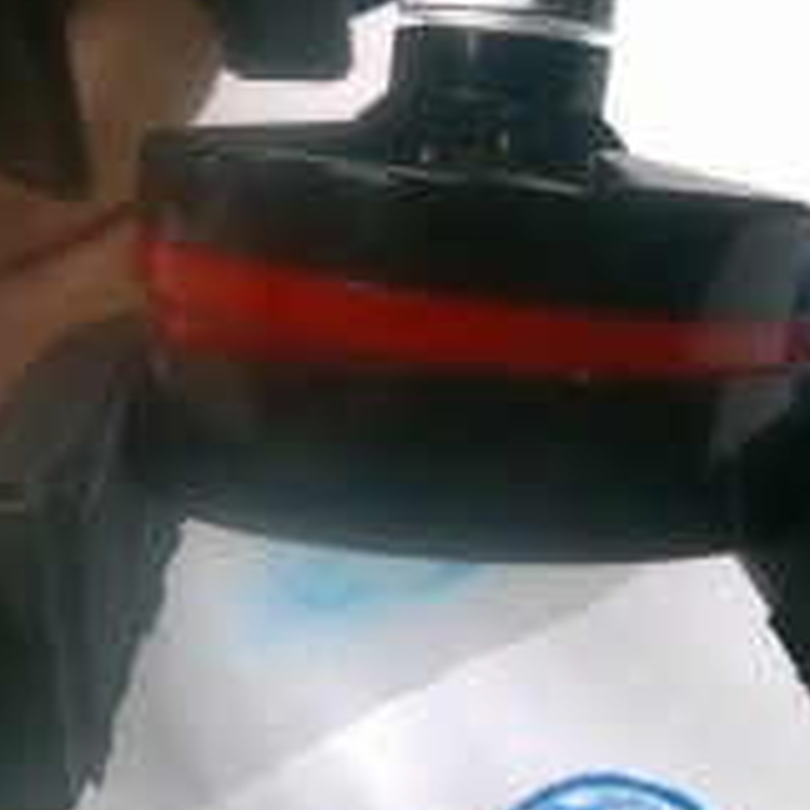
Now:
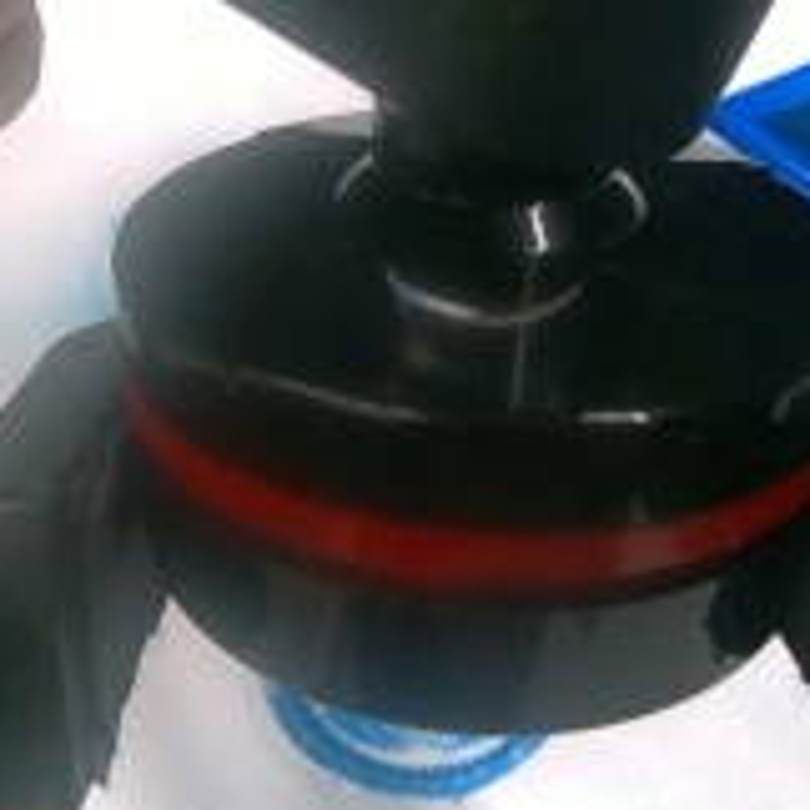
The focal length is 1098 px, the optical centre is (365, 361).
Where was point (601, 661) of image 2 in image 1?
moved
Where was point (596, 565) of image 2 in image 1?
moved
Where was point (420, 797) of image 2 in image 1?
out of view
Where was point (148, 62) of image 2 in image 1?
hidden
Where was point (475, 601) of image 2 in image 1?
moved
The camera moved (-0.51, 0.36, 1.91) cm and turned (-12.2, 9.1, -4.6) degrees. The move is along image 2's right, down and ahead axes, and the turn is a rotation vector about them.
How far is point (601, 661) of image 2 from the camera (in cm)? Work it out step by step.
Match in image 1: it moved, so can't triangulate
Estimated depth ≈ 7.7 cm
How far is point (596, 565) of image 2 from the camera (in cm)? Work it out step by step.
Match in image 1: it moved, so can't triangulate
Estimated depth ≈ 6.5 cm
